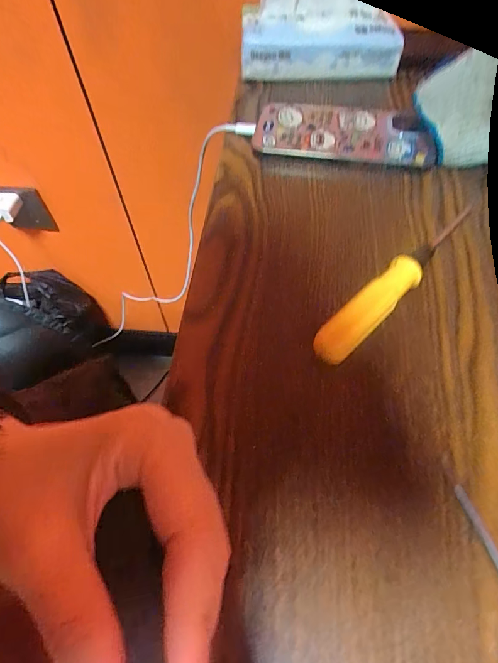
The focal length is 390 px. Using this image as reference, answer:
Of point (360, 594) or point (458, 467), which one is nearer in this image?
point (360, 594)

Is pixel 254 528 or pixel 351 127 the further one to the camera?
pixel 351 127

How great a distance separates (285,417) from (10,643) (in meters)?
0.231

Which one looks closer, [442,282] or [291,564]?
[291,564]

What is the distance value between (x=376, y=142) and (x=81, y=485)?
12.06 inches

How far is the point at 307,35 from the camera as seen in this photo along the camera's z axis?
1.091 feet

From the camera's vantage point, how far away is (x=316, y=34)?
1.085 ft

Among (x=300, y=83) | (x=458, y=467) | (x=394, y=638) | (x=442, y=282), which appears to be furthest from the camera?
(x=300, y=83)

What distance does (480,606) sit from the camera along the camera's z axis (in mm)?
160

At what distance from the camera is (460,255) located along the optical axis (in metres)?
0.260

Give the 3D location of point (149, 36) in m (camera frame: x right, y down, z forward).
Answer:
(-0.088, -0.260, 0.347)

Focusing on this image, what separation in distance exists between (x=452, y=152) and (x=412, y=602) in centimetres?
28.8

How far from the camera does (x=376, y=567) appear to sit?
168 mm

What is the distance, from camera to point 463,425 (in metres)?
0.200

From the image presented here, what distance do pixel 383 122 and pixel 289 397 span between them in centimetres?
24.8

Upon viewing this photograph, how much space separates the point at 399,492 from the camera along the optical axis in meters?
0.184

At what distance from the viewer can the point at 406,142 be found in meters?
0.304

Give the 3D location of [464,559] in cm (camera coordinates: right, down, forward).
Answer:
(9.3, 9.8, 17.0)

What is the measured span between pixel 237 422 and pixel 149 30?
33.5cm

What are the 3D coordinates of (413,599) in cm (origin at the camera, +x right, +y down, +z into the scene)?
(6.7, 11.0, 16.2)

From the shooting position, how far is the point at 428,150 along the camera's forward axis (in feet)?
0.972

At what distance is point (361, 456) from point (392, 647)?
0.073 meters

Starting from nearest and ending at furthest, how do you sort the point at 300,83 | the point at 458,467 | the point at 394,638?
the point at 394,638 < the point at 458,467 < the point at 300,83
